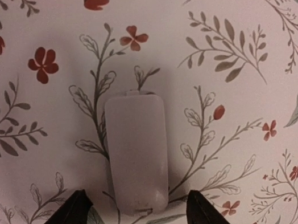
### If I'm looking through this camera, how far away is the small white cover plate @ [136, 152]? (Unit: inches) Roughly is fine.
4

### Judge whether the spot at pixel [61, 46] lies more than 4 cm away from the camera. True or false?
True

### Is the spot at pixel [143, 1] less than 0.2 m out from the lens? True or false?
True

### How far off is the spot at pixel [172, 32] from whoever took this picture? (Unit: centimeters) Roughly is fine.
9

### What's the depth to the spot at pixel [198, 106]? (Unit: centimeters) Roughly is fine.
9

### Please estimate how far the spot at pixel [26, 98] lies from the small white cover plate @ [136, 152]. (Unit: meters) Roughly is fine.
0.06

